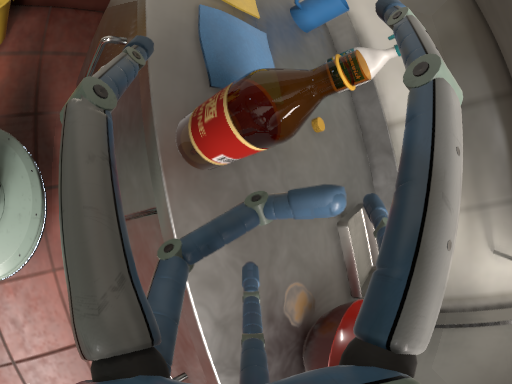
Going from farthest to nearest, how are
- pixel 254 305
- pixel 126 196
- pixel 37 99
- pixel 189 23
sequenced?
pixel 37 99, pixel 126 196, pixel 189 23, pixel 254 305

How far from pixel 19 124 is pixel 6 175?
373 millimetres

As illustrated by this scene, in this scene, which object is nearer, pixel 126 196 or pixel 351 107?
pixel 126 196

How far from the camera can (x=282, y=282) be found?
15.38 inches

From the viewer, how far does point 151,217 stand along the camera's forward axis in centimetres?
36.0

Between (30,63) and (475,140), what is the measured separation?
1.618 meters

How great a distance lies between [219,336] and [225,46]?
42.9 centimetres

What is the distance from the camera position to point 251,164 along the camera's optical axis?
383 mm

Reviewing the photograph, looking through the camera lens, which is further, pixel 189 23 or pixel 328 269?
pixel 328 269

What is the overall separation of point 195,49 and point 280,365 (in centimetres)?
50.9

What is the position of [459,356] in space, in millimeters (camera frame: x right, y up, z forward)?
(515, -416, 420)

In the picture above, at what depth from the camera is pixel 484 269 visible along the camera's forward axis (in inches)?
21.53

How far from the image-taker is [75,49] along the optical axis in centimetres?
85.2

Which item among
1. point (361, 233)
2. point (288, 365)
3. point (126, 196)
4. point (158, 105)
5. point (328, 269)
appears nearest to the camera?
point (158, 105)

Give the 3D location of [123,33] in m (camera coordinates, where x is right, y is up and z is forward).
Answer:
(-0.251, 0.300, 0.385)

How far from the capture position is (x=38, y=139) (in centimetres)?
73.5

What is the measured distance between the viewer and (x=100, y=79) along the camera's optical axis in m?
0.066

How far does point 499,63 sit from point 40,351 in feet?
5.805

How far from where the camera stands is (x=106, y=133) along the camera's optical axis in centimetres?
5.6

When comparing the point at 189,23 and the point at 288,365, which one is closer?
the point at 189,23

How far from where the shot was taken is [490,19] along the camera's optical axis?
0.391m

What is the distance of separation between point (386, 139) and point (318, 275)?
495 millimetres

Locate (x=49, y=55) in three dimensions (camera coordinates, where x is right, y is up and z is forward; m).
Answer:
(-0.891, 0.589, 0.761)
